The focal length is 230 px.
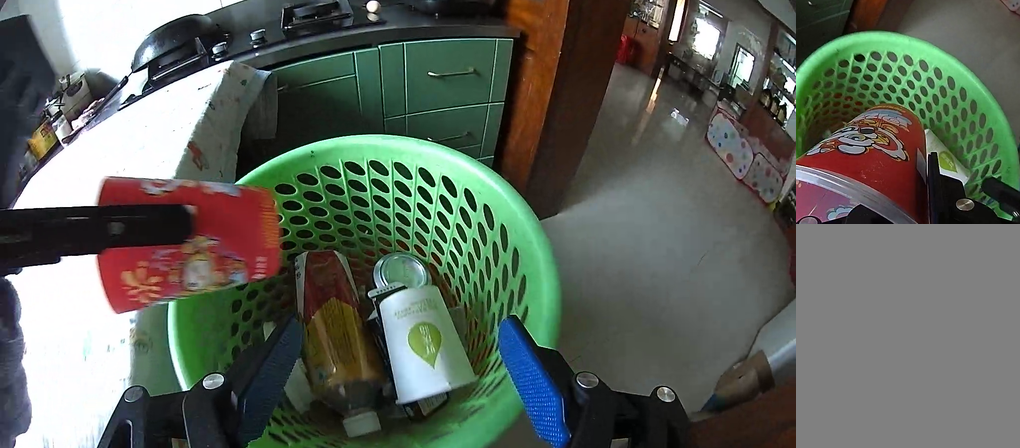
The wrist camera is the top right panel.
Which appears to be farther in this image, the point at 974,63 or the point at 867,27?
the point at 974,63

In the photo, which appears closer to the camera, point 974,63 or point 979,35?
point 974,63

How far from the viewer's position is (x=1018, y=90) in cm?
191.5

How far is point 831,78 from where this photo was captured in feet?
0.826

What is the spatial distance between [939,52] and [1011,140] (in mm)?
151

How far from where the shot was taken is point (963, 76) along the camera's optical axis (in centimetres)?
30.7

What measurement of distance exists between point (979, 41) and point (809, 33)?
1.627 metres

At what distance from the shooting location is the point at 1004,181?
25.4 cm

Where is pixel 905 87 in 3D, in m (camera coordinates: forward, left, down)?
(0.344, 0.004, -0.036)

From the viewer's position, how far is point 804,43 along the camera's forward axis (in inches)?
35.54

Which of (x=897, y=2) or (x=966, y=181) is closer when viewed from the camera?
(x=966, y=181)

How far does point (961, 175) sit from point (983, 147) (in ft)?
0.175

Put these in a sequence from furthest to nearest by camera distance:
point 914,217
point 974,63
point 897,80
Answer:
point 974,63
point 897,80
point 914,217

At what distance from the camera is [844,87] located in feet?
0.962

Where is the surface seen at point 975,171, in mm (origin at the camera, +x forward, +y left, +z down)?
(308, -94, 85)

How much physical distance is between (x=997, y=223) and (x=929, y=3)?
2180 millimetres

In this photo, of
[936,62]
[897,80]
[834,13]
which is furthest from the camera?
[834,13]

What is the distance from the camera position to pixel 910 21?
166.4 centimetres

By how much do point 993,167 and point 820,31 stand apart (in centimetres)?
92.3

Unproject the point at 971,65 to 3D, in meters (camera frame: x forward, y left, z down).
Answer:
(1.751, -0.505, -0.367)

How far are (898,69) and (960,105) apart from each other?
0.103 metres

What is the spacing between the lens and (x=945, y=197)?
8.9 centimetres

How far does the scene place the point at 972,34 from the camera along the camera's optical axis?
6.666ft
